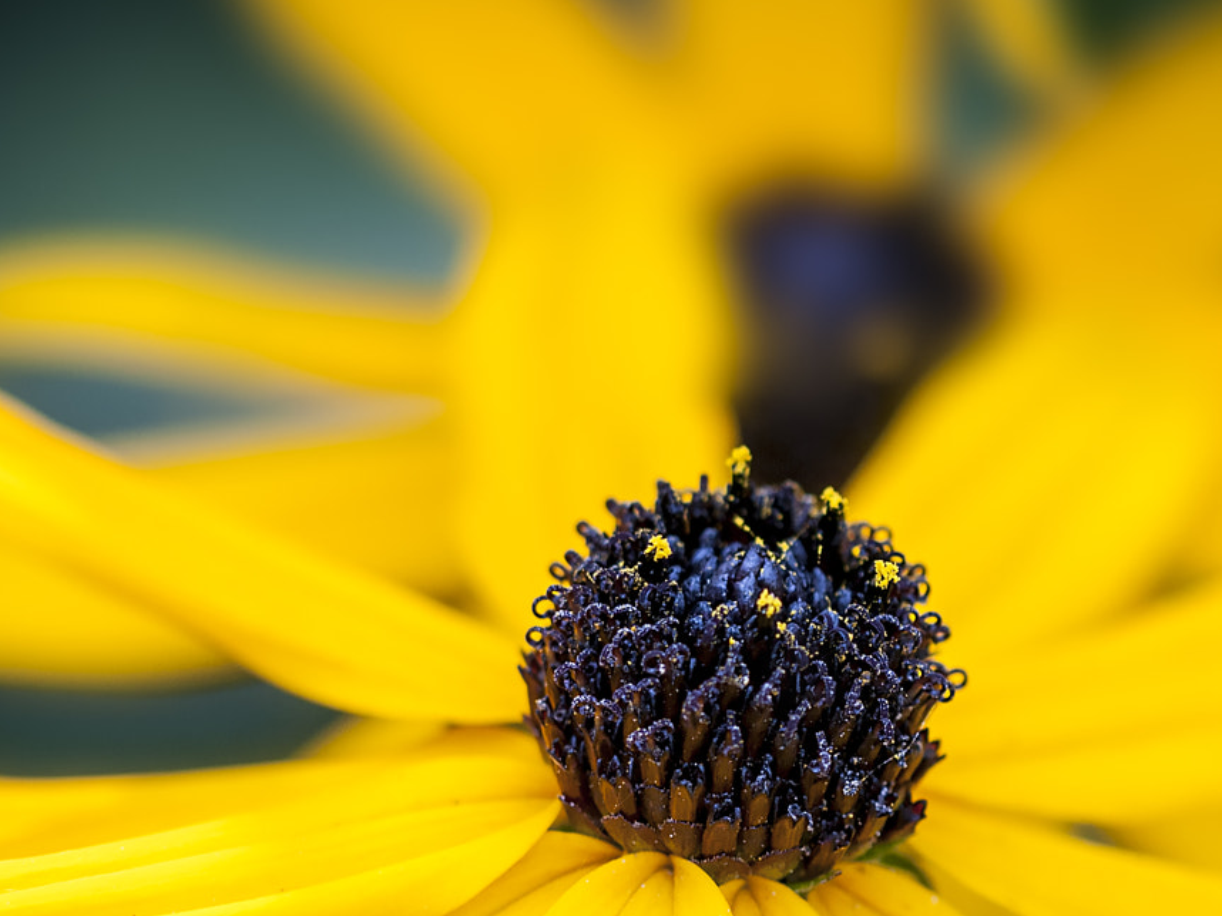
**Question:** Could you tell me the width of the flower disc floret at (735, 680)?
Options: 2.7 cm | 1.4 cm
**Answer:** 1.4 cm

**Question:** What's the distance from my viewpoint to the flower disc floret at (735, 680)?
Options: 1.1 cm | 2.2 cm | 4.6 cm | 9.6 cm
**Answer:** 9.6 cm

